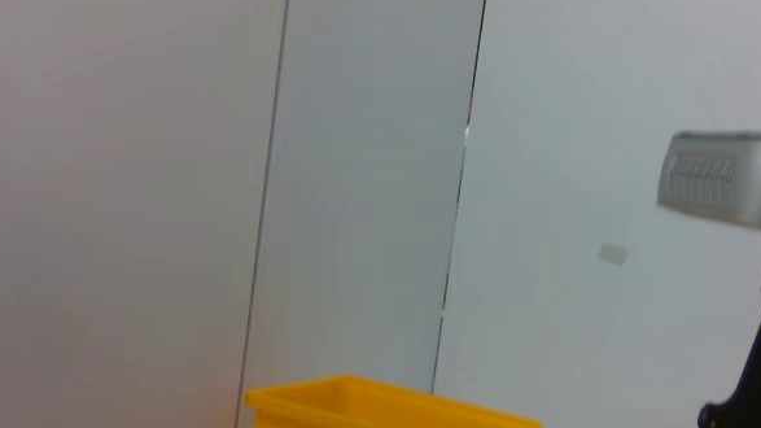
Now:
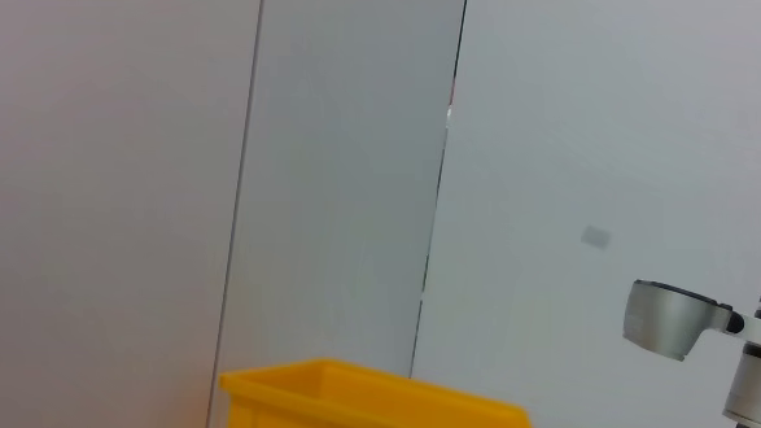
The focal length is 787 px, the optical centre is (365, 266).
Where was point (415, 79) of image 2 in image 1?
[432, 103]
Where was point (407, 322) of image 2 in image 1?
[428, 339]
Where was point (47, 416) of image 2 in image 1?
out of view
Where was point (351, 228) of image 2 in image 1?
[372, 249]
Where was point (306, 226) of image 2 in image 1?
[327, 247]
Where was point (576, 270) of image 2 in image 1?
[593, 286]
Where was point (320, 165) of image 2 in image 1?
[341, 188]
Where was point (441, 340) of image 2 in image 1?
[462, 357]
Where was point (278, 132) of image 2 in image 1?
[299, 158]
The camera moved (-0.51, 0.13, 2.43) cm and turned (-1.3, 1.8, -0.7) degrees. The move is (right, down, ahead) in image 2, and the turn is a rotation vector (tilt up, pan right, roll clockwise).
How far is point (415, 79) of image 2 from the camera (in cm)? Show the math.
In image 1: (432, 103)
Lens distortion: small
With the camera's turn undone = (432, 103) rotated by (1.3, -1.8, 0.7) degrees = (410, 85)
Shift in y = 85 - 79 = 6 px, too small to triangulate
Depth by eye ~ 89.2 cm
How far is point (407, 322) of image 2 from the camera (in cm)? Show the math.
In image 1: (428, 339)
Lens distortion: small
With the camera's turn undone = (428, 339) rotated by (1.3, -1.8, 0.7) degrees = (402, 322)
Shift in x = 402 - 407 = -5 px, too small to triangulate
Depth by eye ~ 98.5 cm
